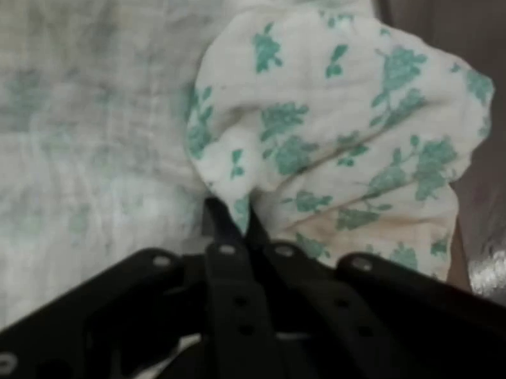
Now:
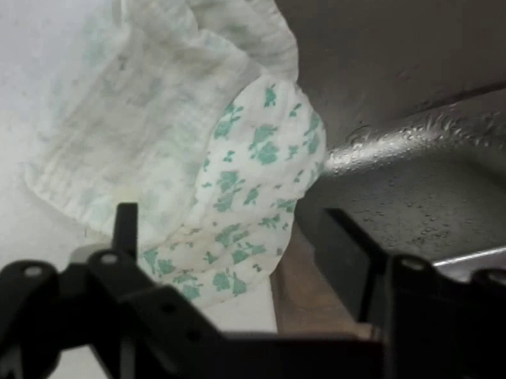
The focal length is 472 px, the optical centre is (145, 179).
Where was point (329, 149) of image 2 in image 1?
[461, 261]
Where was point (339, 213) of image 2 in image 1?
on the gripper
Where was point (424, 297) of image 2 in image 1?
on the gripper
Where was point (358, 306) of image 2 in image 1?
on the gripper
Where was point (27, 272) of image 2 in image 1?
on the gripper
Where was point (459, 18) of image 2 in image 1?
out of view
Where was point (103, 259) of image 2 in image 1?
on the gripper
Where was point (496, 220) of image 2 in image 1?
out of view
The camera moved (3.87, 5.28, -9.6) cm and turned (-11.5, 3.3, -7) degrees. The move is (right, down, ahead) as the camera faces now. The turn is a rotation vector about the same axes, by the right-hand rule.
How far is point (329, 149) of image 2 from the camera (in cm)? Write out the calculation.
Same point in image 1: (461, 261)
Lens distortion: small
With the camera's turn undone = (461, 261) rotated by (11.5, -3.3, 7) degrees = (411, 199)
Parallax in x = 411 - 329 = 82 px
Pixels from centre = 411 - 145 = 266 px
Depth = (focal length * move right - pixels from centre * move ahead) / parallax = (472 * 3.87 - 266 * (-9.6)) / 82 = (1826.64 - (-2553.6)) / 82 = 4380.24 / 82 = 53.4 cm
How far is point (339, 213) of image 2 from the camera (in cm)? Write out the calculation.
Same point in image 1: it moves with the camera, so can't triangulate
Depth by eye: about 15.7 cm
